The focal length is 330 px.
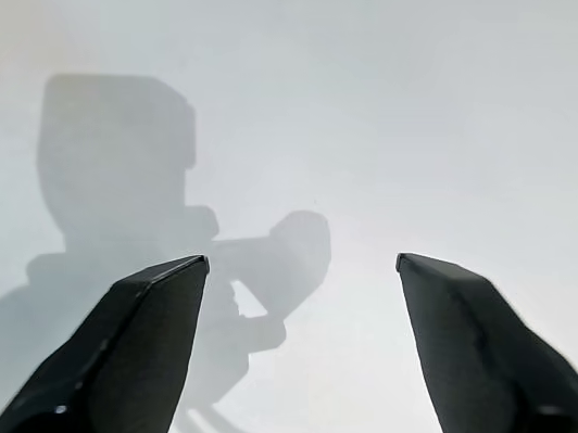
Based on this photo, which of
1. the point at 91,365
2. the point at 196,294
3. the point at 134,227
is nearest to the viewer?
the point at 91,365

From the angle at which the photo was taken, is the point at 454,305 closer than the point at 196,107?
Yes

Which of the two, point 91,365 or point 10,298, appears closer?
point 91,365

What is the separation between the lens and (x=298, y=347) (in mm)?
146

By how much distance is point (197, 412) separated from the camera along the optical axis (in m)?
0.138

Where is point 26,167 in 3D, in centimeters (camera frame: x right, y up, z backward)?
(-9.6, 1.7, -12.8)

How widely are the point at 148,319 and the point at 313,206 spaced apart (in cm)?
9.6

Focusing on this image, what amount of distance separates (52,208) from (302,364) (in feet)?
0.388

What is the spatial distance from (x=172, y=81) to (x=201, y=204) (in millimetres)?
50

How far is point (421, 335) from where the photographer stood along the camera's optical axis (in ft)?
0.276

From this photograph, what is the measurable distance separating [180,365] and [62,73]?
0.117 metres

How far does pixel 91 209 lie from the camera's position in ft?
0.432

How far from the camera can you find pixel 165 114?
0.458 ft

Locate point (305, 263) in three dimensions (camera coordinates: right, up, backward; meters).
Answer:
(0.008, -0.022, -0.150)

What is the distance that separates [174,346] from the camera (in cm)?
8.1

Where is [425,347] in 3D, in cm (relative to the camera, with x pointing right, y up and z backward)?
(3.5, -3.4, -8.1)

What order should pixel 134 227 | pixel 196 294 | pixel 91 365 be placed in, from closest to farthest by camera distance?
1. pixel 91 365
2. pixel 196 294
3. pixel 134 227

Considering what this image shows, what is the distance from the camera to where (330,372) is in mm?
147

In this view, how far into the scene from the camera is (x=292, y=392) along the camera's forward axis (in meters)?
0.144

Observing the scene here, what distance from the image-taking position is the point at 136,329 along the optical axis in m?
0.065

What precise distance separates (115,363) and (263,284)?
9.0 cm

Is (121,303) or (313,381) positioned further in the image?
(313,381)

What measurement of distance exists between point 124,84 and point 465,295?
5.51 inches
